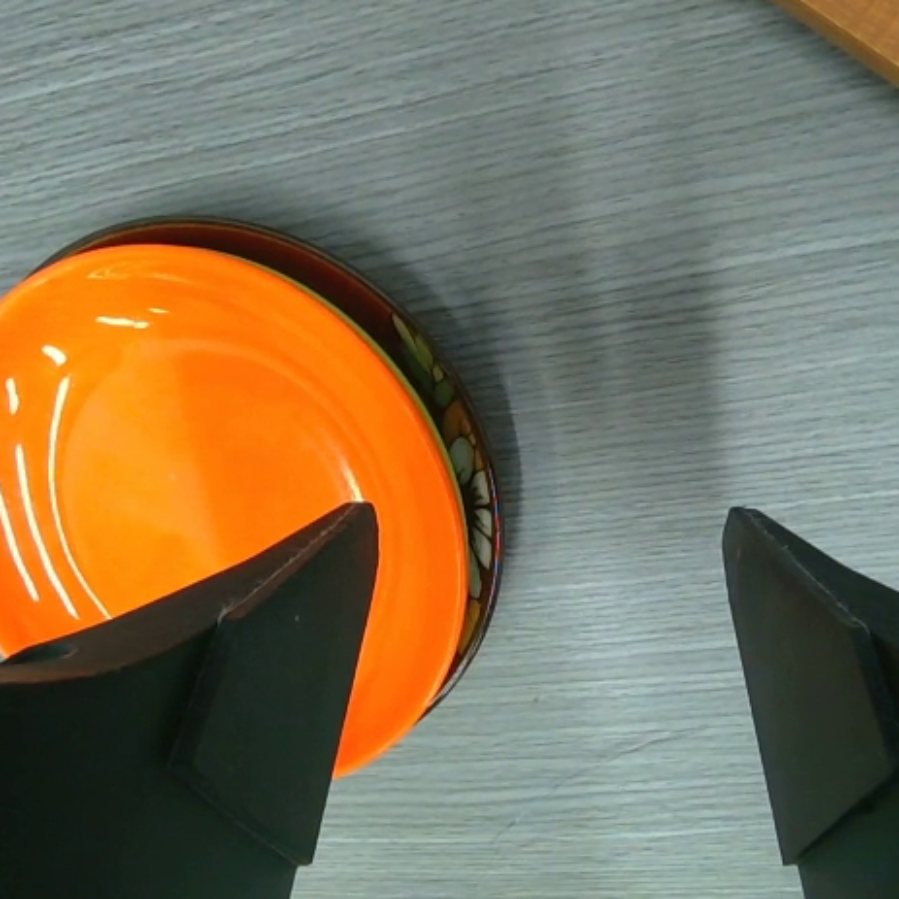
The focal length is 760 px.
### gripper needs to line up with the orange plate at (x=148, y=433) — move left or right? Answer in JSON.
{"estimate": "left"}

### To put the dark red patterned plate at (x=476, y=494) where the orange plate at (x=148, y=433) is, should it go right or left in the photo? Answer in JSON.
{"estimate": "left"}

